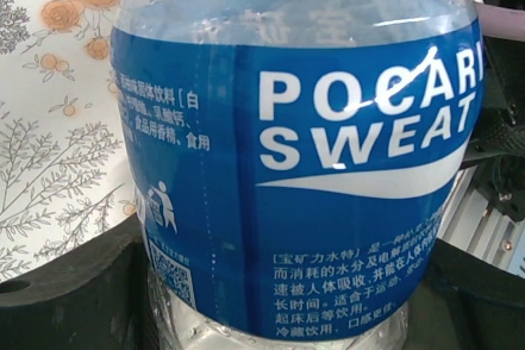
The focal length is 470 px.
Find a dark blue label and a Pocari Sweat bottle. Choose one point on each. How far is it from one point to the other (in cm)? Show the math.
Dark blue label: at (295, 169), depth: about 6.4 cm
Pocari Sweat bottle: at (299, 50), depth: about 6.0 cm
Difference across the image: about 1.5 cm
Depth difference = 6.4 - 6.0 = 0.4 cm
Total distance = sqrt(difference across the image^2 + depth difference^2) = sqrt(1.5^2 + 0.4^2) = 1.6 cm
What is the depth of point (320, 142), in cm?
6.3
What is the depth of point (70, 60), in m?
0.364
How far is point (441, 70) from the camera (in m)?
0.066
